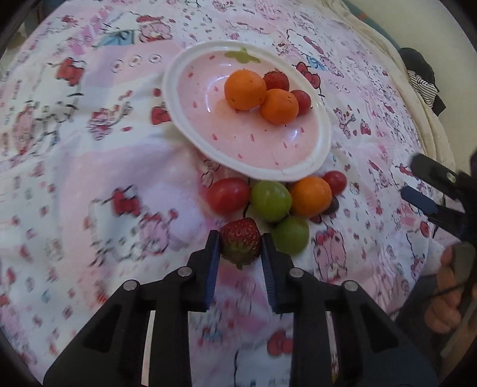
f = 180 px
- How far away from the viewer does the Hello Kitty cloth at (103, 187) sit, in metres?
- It's about 0.105 metres away.
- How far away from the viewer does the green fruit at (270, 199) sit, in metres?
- It's about 0.130 metres away.
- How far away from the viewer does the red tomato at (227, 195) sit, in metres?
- It's about 0.132 metres away.
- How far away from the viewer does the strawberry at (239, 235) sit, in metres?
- It's about 0.114 metres away.
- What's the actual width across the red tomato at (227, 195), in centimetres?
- It measures about 3.3 centimetres.
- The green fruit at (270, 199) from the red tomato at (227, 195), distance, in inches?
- Straight line: 1.2 inches.
